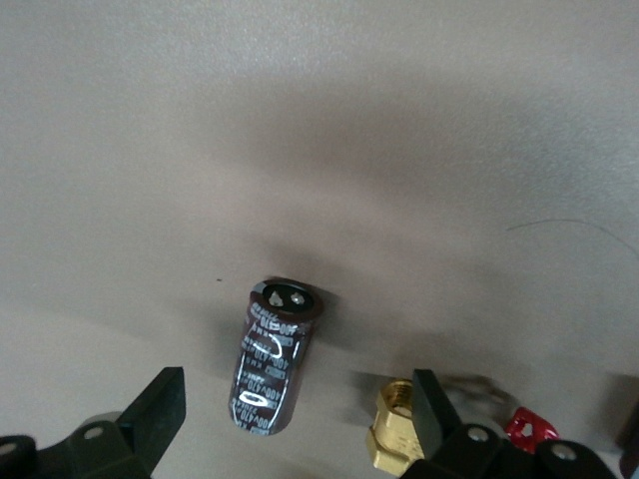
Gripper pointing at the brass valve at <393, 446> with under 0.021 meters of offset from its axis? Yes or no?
no
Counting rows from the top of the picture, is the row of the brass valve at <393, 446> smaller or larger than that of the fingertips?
larger
